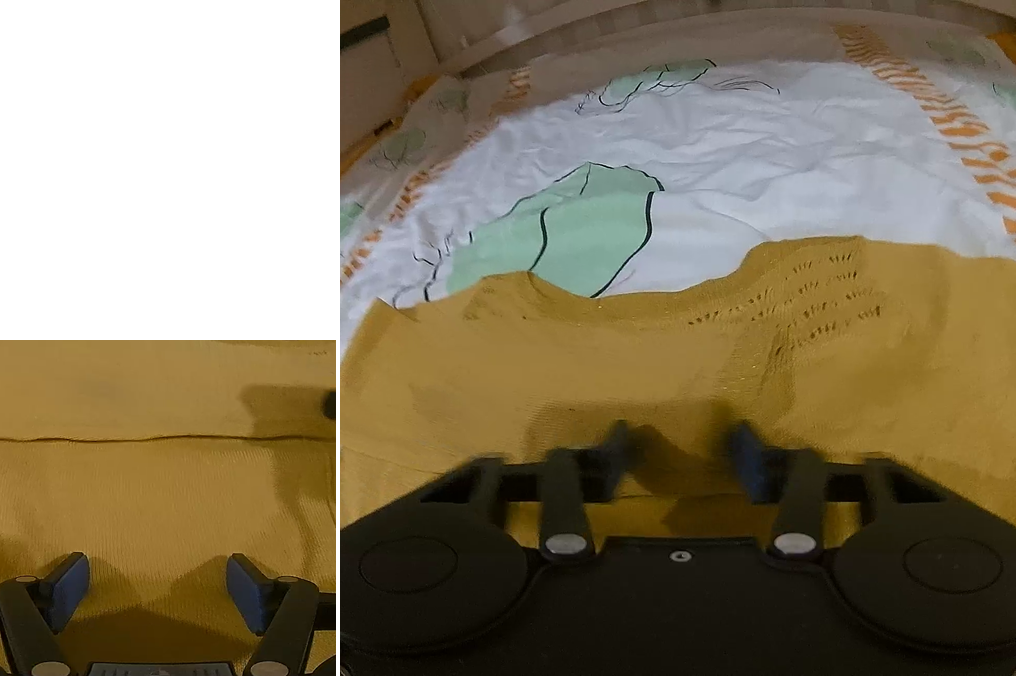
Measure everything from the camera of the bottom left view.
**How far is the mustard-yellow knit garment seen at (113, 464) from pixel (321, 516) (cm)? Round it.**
Somewhere around 10 centimeters.

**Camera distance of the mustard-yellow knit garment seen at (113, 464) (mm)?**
Maybe 179 millimeters.

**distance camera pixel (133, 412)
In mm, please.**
I'd estimate 196 millimeters.

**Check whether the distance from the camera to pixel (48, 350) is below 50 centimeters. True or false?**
True

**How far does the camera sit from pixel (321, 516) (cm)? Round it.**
I'd estimate 17 centimeters.

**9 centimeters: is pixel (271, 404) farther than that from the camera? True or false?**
True

